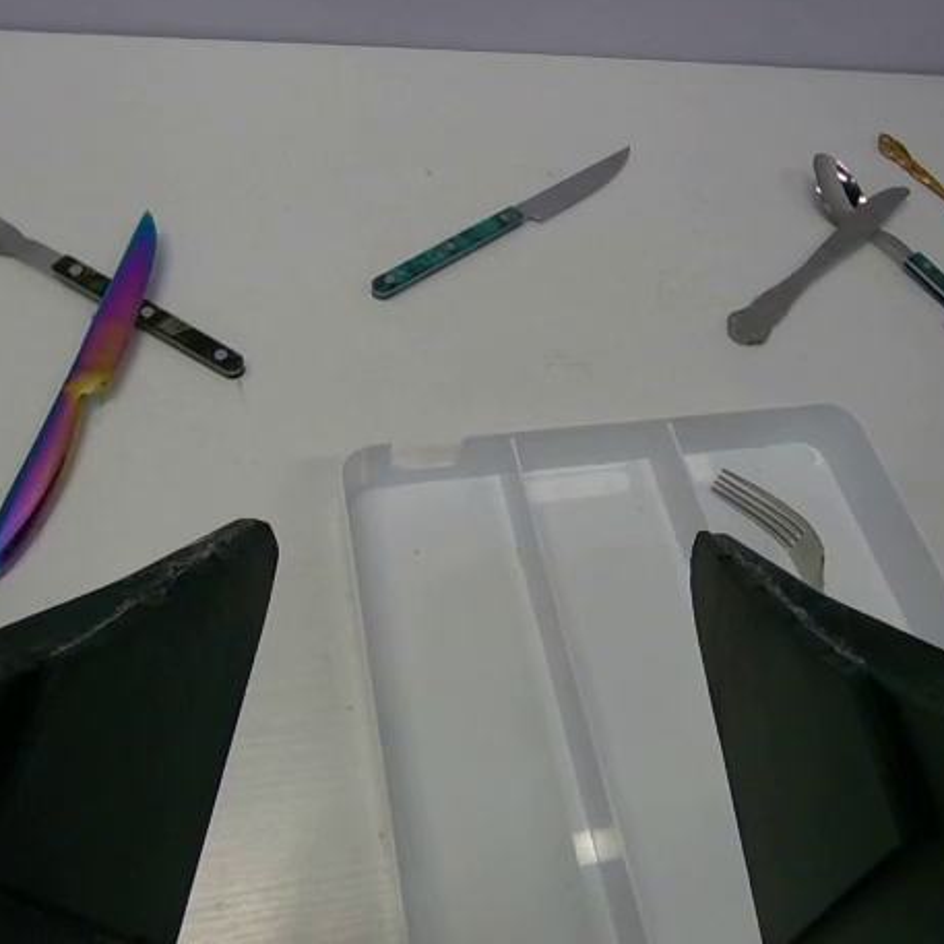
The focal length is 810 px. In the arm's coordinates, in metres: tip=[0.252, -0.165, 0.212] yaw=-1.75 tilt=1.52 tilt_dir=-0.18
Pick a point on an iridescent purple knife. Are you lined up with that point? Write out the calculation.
Iridescent purple knife: pixel (108, 335)
Going straight down, the gripper lands at: (390, 805)
Offset right in the picture ≈ -0.159 m
Offset up in the picture ≈ 0.203 m
Picture right, in the arm's axes = (cos(yaw), sin(yaw)) = (cos(-1.75), sin(-1.75)) = (-0.178, -0.984)
Picture up, in the arm's axes = (-sin(yaw), cos(yaw)) = (0.984, -0.178)
Move = offset right · picture right + offset up · picture up = -0.159 · (-0.178, -0.984) + 0.203 · (0.984, -0.178) = (0.228, 0.120) m
Target = tip + move = (0.252, -0.165) + (0.228, 0.120) = (0.480, -0.045) m
Distance to move = √(0.228² + 0.120²) = 0.258 m
Lined up (within 0.02 m)? 0.258 ≥ 0.02, so no
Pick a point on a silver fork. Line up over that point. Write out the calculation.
Silver fork: pixel (792, 531)
Going straight down, the gripper lands at: (390, 805)
Offset right in the picture ≈ 0.186 m
Offset up in the picture ≈ 0.138 m
Picture right, in the arm's axes = (cos(yaw), sin(yaw)) = (cos(-1.75), sin(-1.75)) = (-0.178, -0.984)
Picture up, in the arm's axes = (-sin(yaw), cos(yaw)) = (0.984, -0.178)
Move = offset right · picture right + offset up · picture up = 0.186 · (-0.178, -0.984) + 0.138 · (0.984, -0.178) = (0.103, -0.208) m
Target = tip + move = (0.252, -0.165) + (0.103, -0.208) = (0.355, -0.373) m
Distance to move = √(0.103² + (-0.208)²) = 0.232 m
Already lined up (within 0.02 m)? 0.232 ≥ 0.02, so no
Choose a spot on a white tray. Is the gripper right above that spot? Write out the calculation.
White tray: pixel (562, 814)
Going straight down, the gripper lands at: (390, 805)
Offset right in the picture ≈ 0.067 m
Offset up in the picture ≈ 0.000 m
Picture right, in the arm's axes = (cos(yaw), sin(yaw)) = (cos(-1.75), sin(-1.75)) = (-0.178, -0.984)
Picture up, in the arm's axes = (-sin(yaw), cos(yaw)) = (0.984, -0.178)
Move = offset right · picture right + offset up · picture up = 0.067 · (-0.178, -0.984) + 0.000 · (0.984, -0.178) = (-0.012, -0.066) m
Target = tip + move = (0.252, -0.165) + (-0.012, -0.066) = (0.240, -0.231) m
Distance to move = √((-0.012)² + (-0.066)²) = 0.067 m
Lined up (within 0.02 m)? 0.067 ≥ 0.02, so no
